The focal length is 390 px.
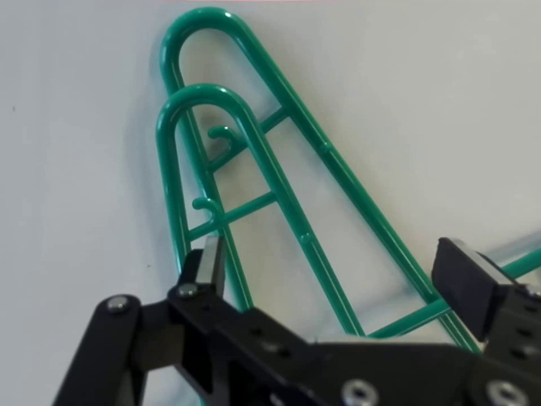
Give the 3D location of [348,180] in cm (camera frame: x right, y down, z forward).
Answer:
(3.9, -1.1, 19.6)

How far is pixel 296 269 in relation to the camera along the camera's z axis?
8.55 inches

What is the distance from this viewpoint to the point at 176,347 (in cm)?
10.8

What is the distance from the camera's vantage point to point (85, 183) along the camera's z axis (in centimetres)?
20.2

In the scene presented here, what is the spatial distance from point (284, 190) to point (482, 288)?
0.094 metres

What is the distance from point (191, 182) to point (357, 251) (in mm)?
97

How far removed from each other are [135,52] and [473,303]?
17.7cm

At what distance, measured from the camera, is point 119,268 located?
21.6 cm

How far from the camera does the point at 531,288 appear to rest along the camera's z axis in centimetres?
11.7

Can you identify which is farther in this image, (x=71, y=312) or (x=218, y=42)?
(x=71, y=312)

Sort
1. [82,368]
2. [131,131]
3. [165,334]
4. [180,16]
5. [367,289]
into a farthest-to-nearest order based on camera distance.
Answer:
1. [367,289]
2. [131,131]
3. [180,16]
4. [165,334]
5. [82,368]

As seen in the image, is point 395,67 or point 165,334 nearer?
point 165,334

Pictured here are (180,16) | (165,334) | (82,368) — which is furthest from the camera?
(180,16)

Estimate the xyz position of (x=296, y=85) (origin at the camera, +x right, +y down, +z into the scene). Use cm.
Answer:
(1.2, -5.7, 18.9)

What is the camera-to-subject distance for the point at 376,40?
0.184 metres

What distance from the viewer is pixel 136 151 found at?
197 millimetres

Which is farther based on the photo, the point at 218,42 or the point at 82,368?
the point at 218,42

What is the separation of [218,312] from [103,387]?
3.5 cm

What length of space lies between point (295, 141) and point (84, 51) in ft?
0.365

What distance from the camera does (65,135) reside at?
194 mm

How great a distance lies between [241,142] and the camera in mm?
191

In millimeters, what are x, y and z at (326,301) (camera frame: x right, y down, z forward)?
(32, 56, 223)

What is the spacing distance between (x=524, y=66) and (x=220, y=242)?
0.542 ft
